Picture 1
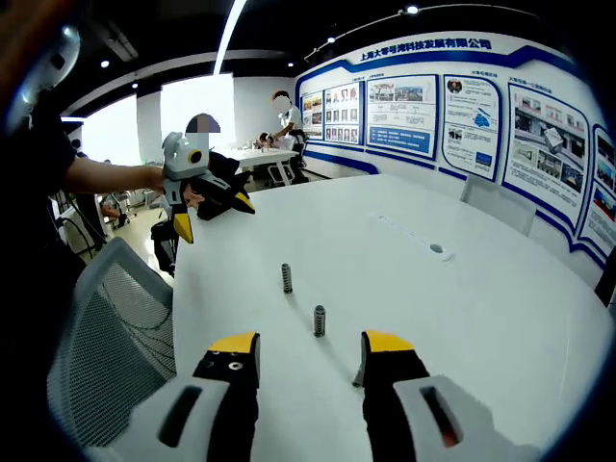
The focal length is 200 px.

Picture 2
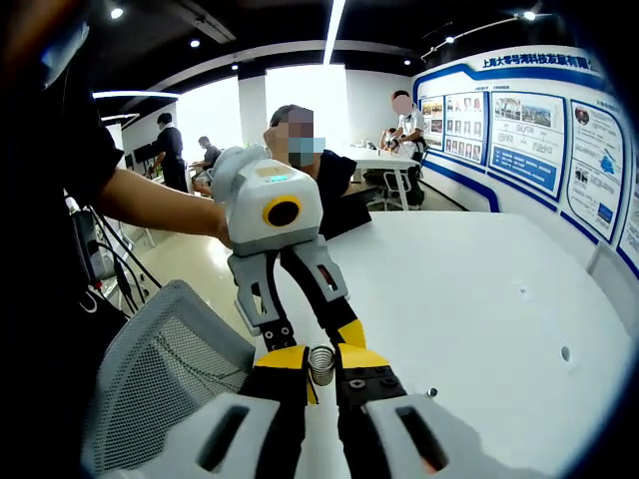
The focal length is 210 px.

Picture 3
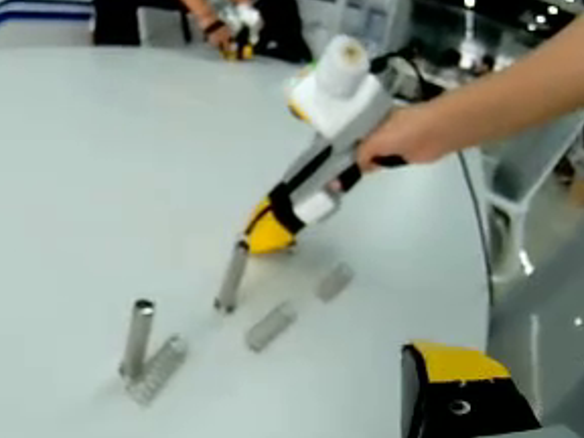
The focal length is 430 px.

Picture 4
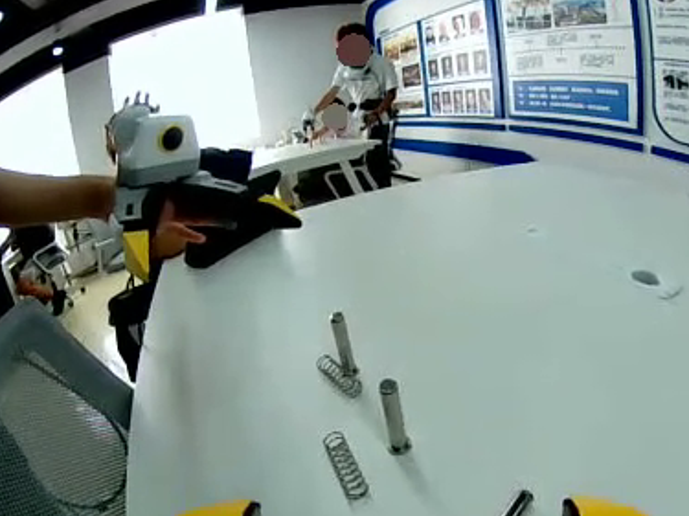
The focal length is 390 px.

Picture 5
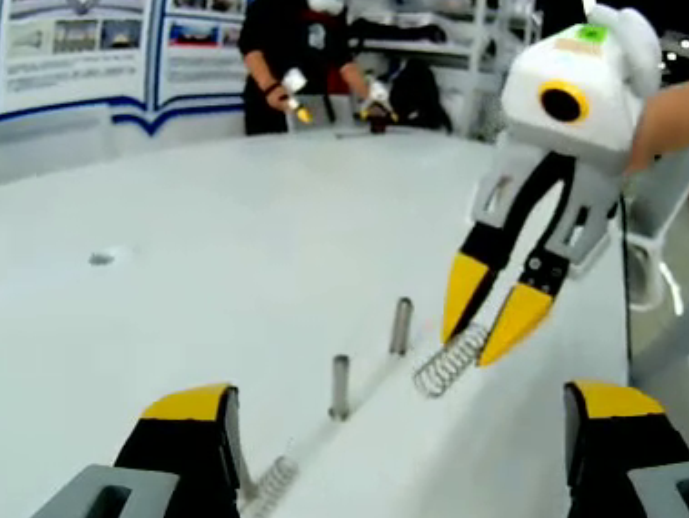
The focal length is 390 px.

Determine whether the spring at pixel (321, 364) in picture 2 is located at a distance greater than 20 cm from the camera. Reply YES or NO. NO
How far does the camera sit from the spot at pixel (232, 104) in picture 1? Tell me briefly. Around 347.6 cm.
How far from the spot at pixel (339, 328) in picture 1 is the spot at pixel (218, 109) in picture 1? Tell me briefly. roughly 472.3 cm
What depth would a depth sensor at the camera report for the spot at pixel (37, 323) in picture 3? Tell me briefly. The camera is 24.2 cm from the spot at pixel (37, 323) in picture 3.
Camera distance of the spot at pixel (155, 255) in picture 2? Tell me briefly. Its depth is about 202.3 cm.
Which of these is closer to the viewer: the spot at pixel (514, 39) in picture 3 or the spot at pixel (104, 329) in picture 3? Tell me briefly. The spot at pixel (104, 329) in picture 3, I think.
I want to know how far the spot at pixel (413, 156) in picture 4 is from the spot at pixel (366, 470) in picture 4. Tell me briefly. My estimate is 430.6 cm.
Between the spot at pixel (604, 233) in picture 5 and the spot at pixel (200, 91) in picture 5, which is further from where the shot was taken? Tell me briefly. That would be the spot at pixel (200, 91) in picture 5.
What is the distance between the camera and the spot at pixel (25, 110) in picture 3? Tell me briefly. That's 54.8 cm.
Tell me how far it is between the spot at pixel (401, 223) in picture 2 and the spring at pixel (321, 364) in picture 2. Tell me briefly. Around 62.4 cm.
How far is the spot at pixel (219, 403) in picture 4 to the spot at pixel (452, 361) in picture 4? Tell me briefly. Around 21.4 cm, point to point.
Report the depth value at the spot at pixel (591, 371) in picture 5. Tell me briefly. It's roughly 31.5 cm from the lens.
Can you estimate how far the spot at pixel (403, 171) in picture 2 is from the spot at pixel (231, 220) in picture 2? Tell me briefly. The distance is about 241.1 cm.
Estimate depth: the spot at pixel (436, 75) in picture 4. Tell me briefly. I'd say 344.6 cm.
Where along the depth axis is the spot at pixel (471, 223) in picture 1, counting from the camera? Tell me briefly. Roughly 59.5 cm from the viewpoint.
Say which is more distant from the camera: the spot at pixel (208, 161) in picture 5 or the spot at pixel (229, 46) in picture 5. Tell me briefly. The spot at pixel (229, 46) in picture 5 is further away.
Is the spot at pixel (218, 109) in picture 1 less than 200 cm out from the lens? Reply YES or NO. NO
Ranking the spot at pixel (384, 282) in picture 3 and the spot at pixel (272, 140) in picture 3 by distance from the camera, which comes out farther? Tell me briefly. The spot at pixel (272, 140) in picture 3.
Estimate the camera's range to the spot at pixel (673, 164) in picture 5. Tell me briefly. Around 94.3 cm.
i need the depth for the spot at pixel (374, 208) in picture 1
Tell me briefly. Close to 68.3 cm.
